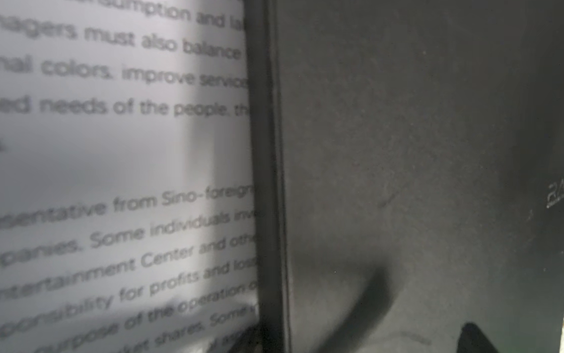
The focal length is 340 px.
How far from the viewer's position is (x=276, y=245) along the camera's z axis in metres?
0.087

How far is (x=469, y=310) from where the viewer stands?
0.440 feet

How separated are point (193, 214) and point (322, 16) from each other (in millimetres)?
51

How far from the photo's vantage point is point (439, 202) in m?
0.109

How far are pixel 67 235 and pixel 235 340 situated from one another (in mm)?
45

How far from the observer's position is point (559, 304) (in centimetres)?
20.2

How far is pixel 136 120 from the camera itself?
0.074 m

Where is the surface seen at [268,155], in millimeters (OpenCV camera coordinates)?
(-2, -5, 82)

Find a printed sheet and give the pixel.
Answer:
[58, 110]

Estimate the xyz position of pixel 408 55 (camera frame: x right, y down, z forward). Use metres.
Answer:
(0.036, -0.032, 0.090)

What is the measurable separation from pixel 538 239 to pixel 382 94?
0.475ft

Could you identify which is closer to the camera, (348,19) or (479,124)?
(348,19)

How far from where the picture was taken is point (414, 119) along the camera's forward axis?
9.6cm

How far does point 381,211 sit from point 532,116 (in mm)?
100

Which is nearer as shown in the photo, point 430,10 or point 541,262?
point 430,10

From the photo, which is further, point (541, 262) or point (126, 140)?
point (541, 262)

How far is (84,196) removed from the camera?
0.074 metres

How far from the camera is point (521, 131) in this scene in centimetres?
13.1
